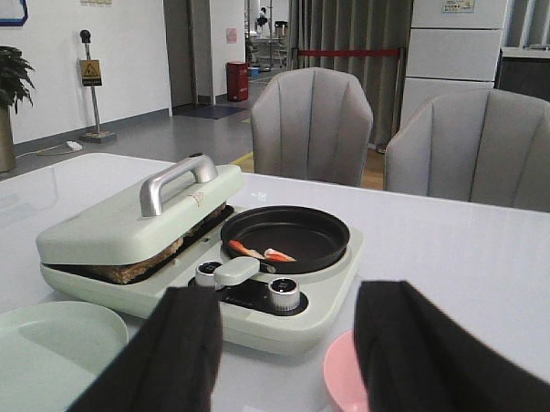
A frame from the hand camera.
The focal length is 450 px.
Q: The spot at (357,347) is how far from the camera, in inches? Reply in plain English.
A: The depth is 4 inches.
Q: depth from camera for the spot at (493,262)
Answer in inches. Reply in plain English.
A: Close to 26 inches.
Q: camera to the spot at (130,180) distance pls
Answer in inches. Reply in plain English.
A: The camera is 39 inches from the spot at (130,180).
Q: Distance from camera: which is greater, the spot at (317,100) or the spot at (332,286)? Reply in plain English.
A: Farther: the spot at (317,100)
Q: Let me know the depth of the spot at (446,120). Answer in inches. Reply in plain English.
A: The camera is 51 inches from the spot at (446,120).
Q: What's the depth of the spot at (331,320) in this frame, in inches? Reply in plain English.
A: Roughly 18 inches.
Q: Please compute the straight-line distance between the spot at (130,180) and the spot at (357,347). Answer in inches. Reply in plain English.
A: Just about 37 inches.
